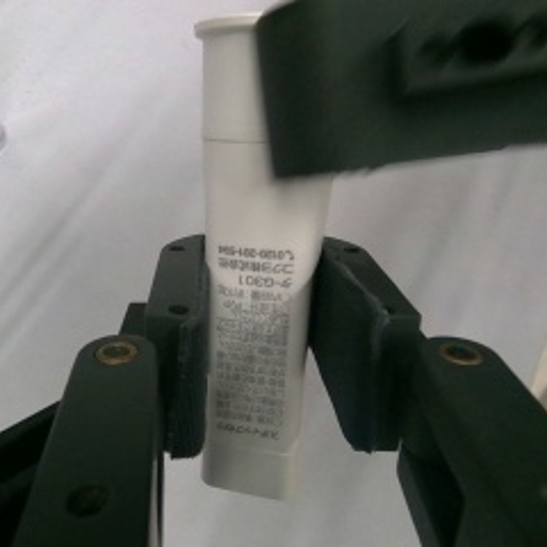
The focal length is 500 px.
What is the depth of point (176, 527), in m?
0.162
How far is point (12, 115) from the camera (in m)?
0.195
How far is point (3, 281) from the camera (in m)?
0.175
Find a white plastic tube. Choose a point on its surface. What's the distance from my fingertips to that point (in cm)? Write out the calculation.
Where the fingertips would meet: pixel (270, 282), depth ≈ 11.2 cm
White plastic tube: pixel (263, 210), depth ≈ 8.6 cm
Ahead = object depth - fingertip depth = 8.6 - 11.2 = -2.6 cm
Right of the fingertips ≈ -0.3 cm
Down from the fingertips ≈ -1.3 cm
Straight-line distance = √(ahead² + right² + down²) = √((-2.6)² + (-0.3)² + (-1.3)²) = 2.9 cm
